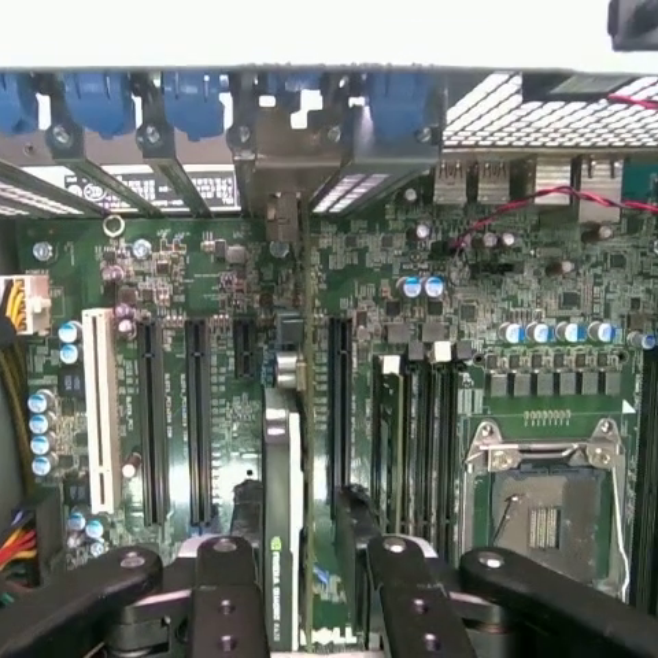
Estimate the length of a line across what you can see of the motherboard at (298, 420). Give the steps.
Actual size: about 27.0 cm
Opposite edges: (35, 453), (643, 377)
Apparent size = sqrt((643 - 35)^2 + (453 - 377)^2) = 613 px
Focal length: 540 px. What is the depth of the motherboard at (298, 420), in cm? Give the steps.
Distance = focal length * actual size / apparent size = 540 * 27.0 / 613 = 23.8 cm
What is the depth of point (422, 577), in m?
0.094
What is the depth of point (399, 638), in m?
0.075
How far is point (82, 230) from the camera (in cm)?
22.7
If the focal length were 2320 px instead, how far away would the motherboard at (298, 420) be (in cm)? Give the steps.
Distance = focal length * actual size / apparent size = 2320 * 27.0 / 613 = 102.2 cm
